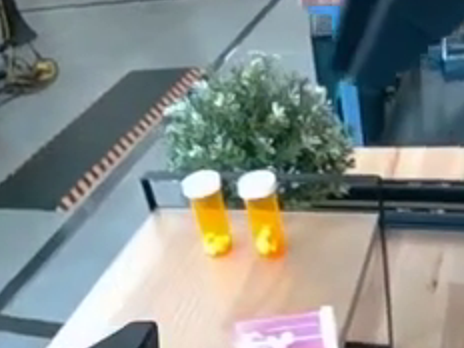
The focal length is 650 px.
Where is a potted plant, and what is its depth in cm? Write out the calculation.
Location: (259, 117)
Edges: (171, 112), (337, 118)
Span in pixels = sqrt((337 - 171)^2 + (118 - 112)^2) = 166 px
Actual span: about 15.7 cm
Distance = focal length * actual span / span in pixels = 650 * 15.7 / 166 = 61.5 cm
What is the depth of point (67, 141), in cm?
323.3
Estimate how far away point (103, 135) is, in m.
3.203
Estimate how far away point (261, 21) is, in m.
4.197
